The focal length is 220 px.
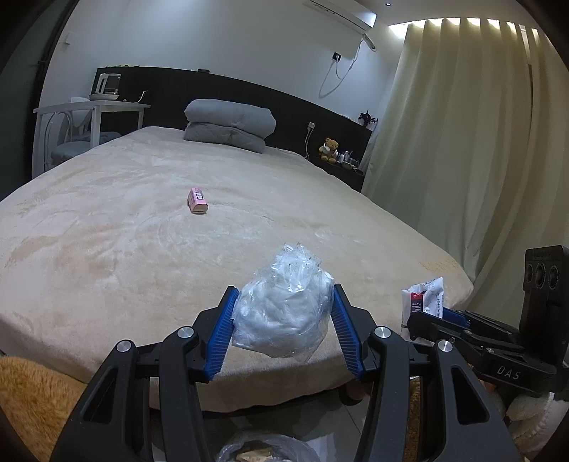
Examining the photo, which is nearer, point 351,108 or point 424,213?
point 424,213

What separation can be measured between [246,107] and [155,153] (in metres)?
0.94

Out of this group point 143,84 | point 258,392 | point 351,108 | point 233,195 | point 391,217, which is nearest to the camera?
point 258,392

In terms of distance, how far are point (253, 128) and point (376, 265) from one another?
54.86 inches

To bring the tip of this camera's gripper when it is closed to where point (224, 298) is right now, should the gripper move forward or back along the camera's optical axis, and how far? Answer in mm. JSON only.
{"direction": "back", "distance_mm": 30}

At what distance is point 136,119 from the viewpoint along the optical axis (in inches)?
54.73

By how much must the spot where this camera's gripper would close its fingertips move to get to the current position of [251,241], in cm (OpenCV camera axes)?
(-6.0, -2.8, 26.0)

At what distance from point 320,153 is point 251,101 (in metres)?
0.89

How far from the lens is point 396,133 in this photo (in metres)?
1.75

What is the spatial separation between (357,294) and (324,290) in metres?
0.29

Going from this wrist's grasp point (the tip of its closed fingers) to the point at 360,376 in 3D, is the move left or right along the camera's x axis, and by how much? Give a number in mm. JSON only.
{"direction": "right", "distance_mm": 25}

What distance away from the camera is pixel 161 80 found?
4.336ft

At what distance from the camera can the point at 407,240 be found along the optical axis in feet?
2.28

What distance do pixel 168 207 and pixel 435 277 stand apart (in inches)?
27.62

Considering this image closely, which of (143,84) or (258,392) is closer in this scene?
(258,392)

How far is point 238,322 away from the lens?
3.77 inches

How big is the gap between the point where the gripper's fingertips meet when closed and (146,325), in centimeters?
17.7

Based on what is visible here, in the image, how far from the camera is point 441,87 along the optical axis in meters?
1.16

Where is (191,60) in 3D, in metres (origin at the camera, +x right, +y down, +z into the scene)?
(-0.838, -1.584, 1.347)

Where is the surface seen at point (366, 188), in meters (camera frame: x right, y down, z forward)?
(0.832, -0.509, 2.140)

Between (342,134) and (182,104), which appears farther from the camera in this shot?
(342,134)

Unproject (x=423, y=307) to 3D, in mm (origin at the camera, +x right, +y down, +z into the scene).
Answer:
(106, 53, 139)

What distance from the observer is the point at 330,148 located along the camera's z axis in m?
2.13

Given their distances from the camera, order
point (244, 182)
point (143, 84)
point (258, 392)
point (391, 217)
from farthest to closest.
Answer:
point (143, 84), point (391, 217), point (244, 182), point (258, 392)

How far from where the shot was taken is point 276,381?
0.24 metres

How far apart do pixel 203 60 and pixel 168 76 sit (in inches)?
13.61

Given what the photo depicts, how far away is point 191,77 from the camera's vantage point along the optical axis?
55.78 inches
